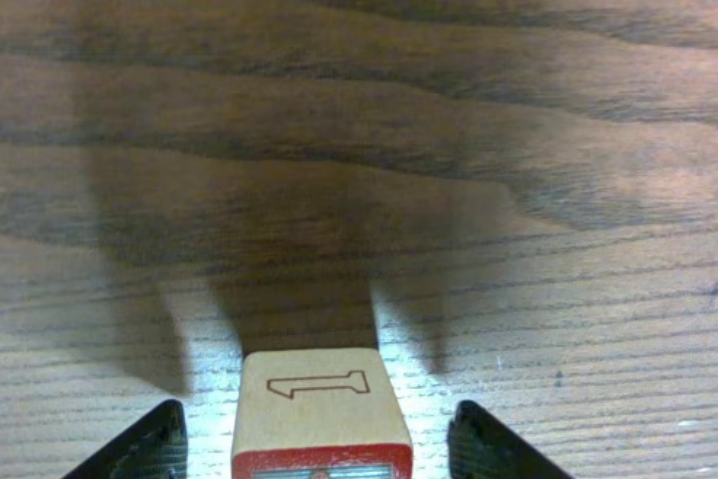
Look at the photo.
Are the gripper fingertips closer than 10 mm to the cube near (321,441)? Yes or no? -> no
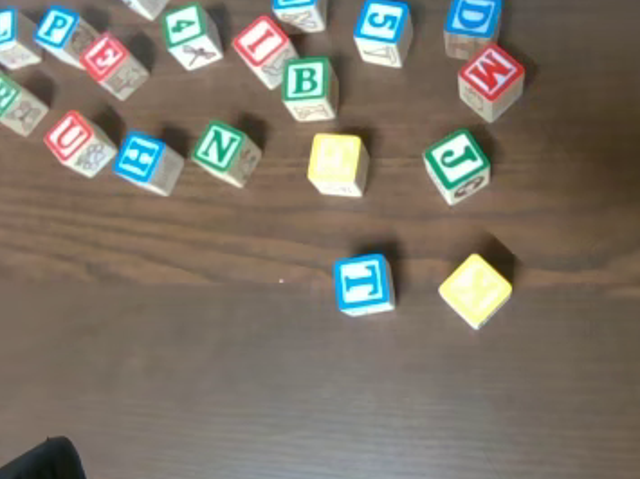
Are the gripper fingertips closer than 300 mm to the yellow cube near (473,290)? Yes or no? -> yes
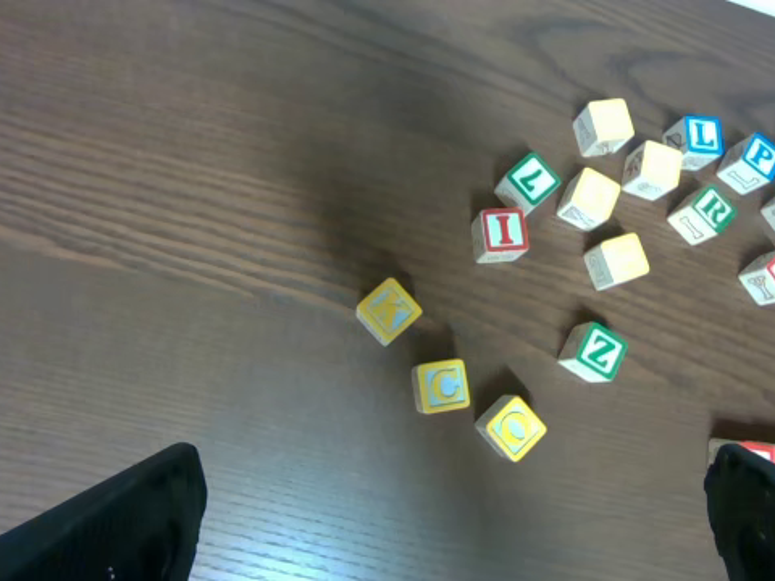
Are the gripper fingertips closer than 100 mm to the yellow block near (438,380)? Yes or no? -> no
